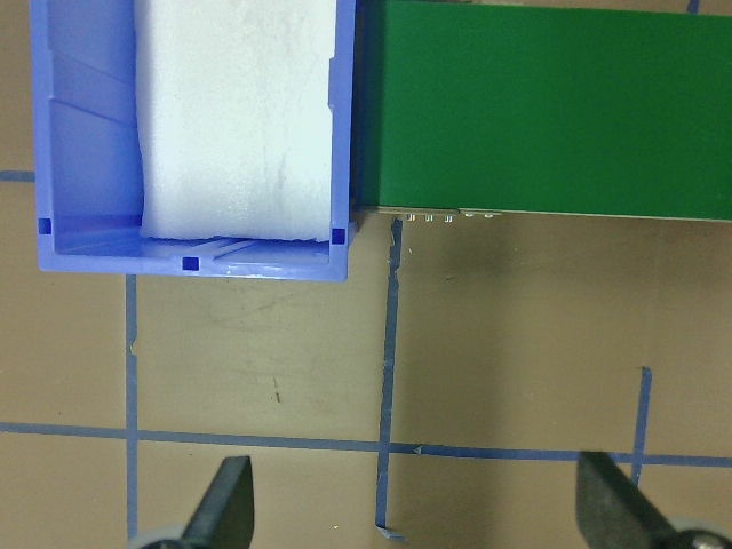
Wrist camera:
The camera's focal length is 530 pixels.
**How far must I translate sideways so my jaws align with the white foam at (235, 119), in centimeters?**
Left by 12.4 cm

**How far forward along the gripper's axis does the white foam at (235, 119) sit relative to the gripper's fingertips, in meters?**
0.290 m

